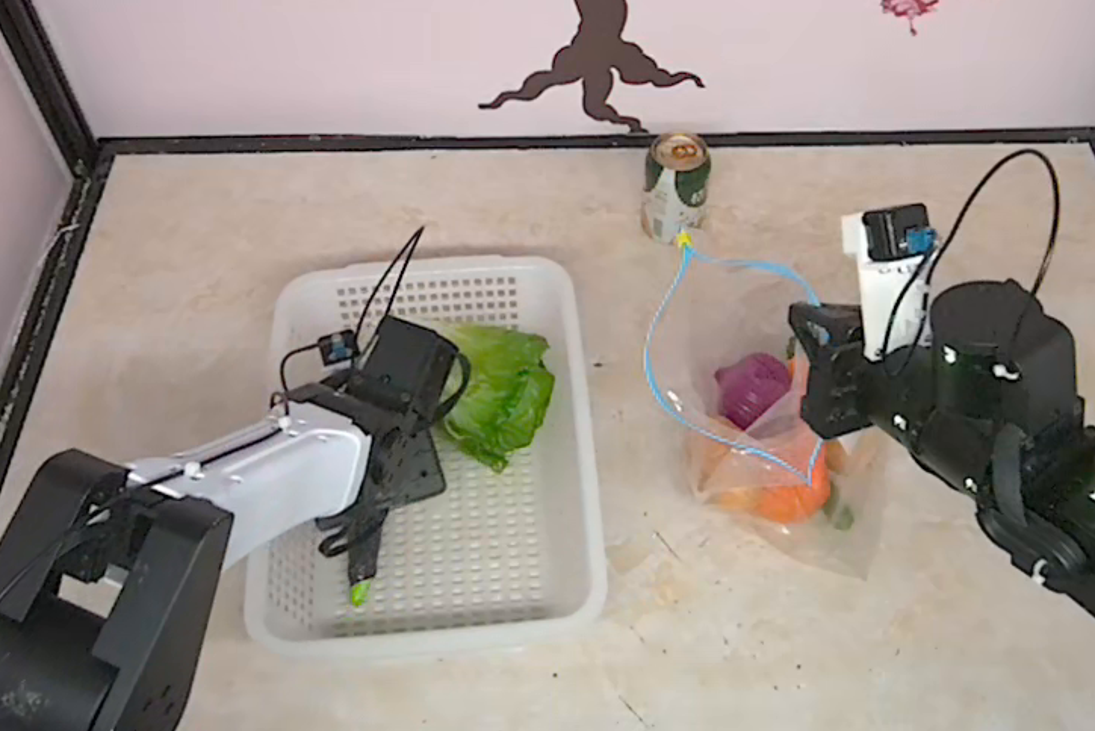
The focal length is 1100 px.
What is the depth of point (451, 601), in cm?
90.7
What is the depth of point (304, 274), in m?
0.993
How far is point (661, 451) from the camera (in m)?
0.989
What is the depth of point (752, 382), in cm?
92.3
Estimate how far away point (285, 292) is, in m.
0.990
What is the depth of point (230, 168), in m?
1.238
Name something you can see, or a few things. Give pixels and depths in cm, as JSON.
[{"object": "green beverage can", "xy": [685, 153], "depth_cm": 107.5}]
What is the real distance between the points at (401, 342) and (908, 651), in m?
0.480
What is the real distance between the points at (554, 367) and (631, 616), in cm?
21.7
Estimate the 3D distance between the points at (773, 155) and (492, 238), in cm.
33.7
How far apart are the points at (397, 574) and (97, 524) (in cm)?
42.7
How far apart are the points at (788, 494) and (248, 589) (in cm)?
42.4
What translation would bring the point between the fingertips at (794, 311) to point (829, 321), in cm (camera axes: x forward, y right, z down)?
-6.4, 0.9, 0.3
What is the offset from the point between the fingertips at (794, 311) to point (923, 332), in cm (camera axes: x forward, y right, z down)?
-8.6, 6.2, 0.8
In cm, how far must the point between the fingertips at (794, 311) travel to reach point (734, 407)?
17.6
